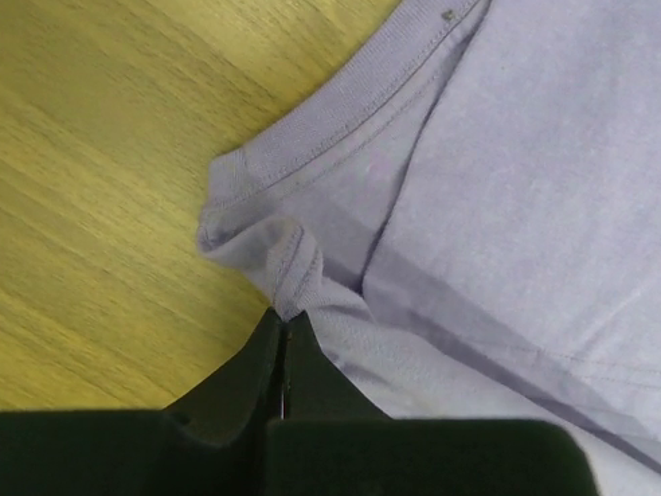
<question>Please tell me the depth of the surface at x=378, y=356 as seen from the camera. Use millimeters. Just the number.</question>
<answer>198</answer>
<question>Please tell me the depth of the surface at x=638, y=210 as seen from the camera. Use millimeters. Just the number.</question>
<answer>196</answer>
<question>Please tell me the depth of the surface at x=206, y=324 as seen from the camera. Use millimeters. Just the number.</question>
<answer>201</answer>
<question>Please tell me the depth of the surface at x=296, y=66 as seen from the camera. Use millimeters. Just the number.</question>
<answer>174</answer>
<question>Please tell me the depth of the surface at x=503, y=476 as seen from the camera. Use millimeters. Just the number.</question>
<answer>31</answer>
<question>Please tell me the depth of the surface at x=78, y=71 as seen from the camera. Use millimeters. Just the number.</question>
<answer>169</answer>
